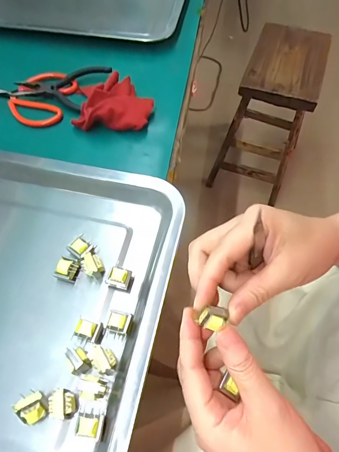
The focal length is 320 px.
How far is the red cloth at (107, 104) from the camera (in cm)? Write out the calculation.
Opposite edges: (82, 104), (153, 104)
Actual size ≈ 8.8 cm
Size in the image = 153 - 82 = 71 px
Distance from the camera = focal length * actual size / size in the image = 320 * 8.8 / 71 = 39.7 cm
